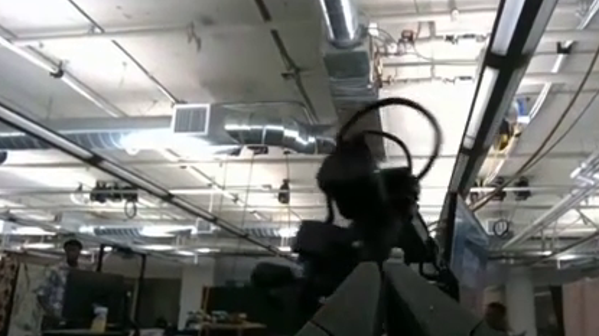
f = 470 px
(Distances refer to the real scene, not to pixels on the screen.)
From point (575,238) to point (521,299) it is 88 centimeters.
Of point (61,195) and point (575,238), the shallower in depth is point (575,238).
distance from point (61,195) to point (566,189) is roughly 548 centimeters
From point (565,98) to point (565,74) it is 33 centimeters.
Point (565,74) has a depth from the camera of 307 centimeters.
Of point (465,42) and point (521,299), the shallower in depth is point (465,42).
